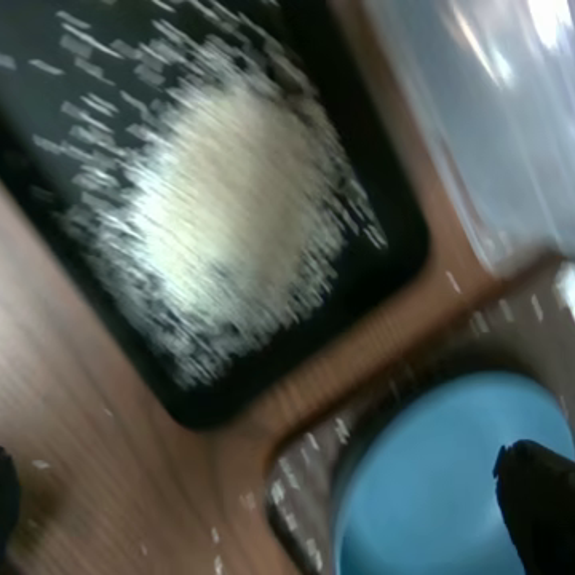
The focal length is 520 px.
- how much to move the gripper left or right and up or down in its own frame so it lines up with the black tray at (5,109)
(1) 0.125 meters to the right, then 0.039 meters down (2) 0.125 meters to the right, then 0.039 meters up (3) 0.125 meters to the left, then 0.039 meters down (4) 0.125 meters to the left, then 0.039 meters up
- 4
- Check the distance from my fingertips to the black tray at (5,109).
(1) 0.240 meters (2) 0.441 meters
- 1
